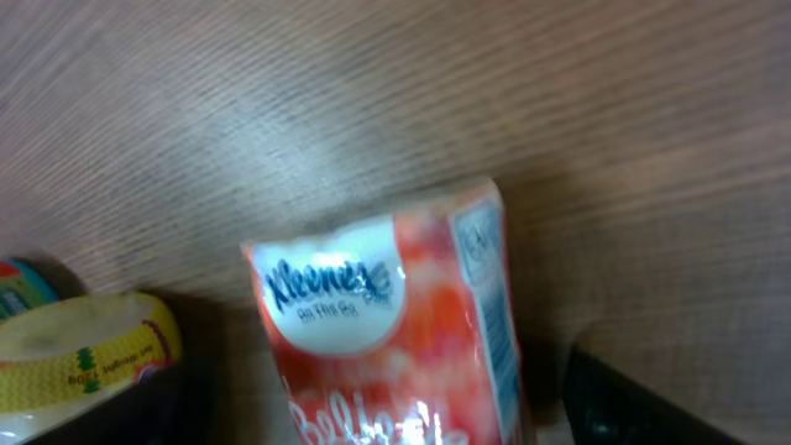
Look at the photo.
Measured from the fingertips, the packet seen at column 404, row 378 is 19 millimeters away.
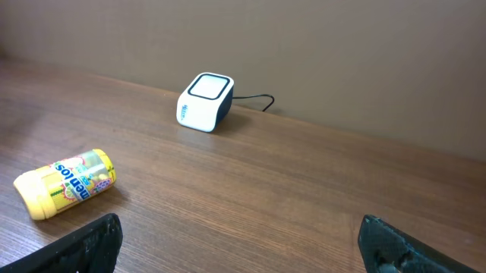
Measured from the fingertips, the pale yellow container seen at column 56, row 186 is 274 millimeters away.
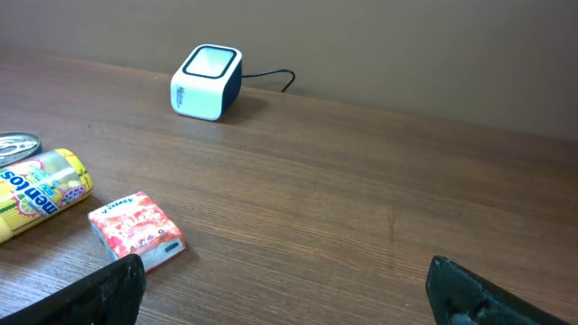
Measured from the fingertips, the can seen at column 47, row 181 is 279 millimeters away.
